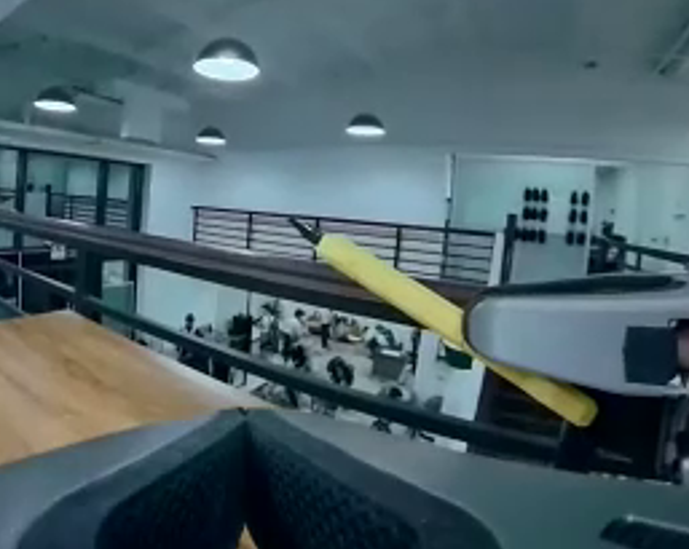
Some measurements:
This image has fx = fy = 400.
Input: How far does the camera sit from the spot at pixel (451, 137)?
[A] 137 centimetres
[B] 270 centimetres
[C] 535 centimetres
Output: C
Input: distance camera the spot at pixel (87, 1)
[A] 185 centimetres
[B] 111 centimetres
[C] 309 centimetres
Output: C
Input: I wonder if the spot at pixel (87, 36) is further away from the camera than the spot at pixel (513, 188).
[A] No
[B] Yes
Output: A
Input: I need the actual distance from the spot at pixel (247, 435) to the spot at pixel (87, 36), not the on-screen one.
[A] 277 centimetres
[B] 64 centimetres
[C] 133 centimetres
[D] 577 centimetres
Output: D
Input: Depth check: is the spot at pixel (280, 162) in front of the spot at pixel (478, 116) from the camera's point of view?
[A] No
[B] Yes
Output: A
